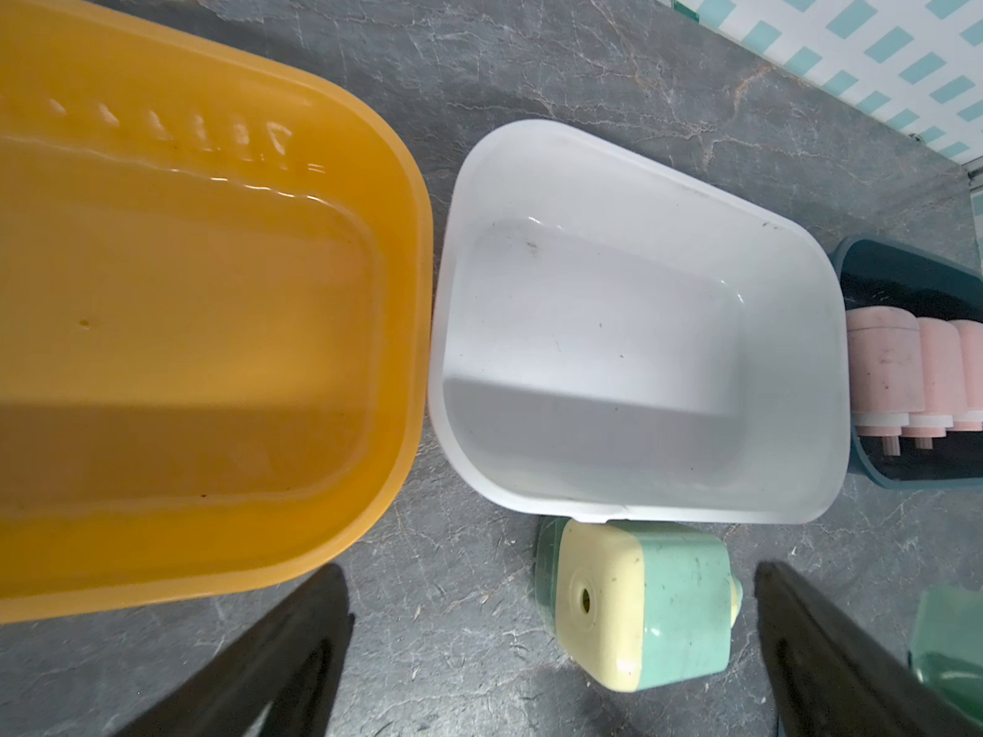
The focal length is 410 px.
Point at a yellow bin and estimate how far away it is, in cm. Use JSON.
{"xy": [191, 210], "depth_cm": 18.0}
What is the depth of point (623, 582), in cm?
16.0
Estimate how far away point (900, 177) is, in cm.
45.1
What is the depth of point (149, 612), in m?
0.159
